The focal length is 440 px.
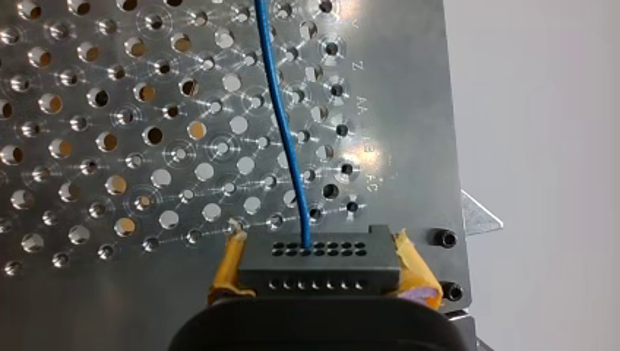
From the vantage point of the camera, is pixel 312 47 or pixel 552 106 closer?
pixel 312 47

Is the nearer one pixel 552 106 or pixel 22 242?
pixel 22 242

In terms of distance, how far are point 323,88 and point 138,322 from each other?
0.478 feet

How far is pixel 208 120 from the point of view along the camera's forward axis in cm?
21.0

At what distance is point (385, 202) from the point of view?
0.232 meters

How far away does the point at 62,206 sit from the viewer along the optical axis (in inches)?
7.93

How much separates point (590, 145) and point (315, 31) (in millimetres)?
203

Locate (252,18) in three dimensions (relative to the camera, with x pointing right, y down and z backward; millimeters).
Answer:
(-28, -80, -209)

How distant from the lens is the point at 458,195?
0.240m

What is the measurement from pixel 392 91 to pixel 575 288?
0.646 feet

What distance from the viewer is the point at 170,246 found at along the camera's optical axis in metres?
0.213

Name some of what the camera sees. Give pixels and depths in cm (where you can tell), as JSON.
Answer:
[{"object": "perforated worktop", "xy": [110, 110], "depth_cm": 20.1}, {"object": "blue cable", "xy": [282, 125]}]

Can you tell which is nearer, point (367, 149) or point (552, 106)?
point (367, 149)

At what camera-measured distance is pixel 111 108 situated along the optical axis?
20.1 cm

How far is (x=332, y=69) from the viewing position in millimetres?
219

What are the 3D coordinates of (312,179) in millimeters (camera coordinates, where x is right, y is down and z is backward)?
(0, -4, -224)

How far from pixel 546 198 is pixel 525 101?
2.53 inches

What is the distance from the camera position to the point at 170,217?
8.31 inches
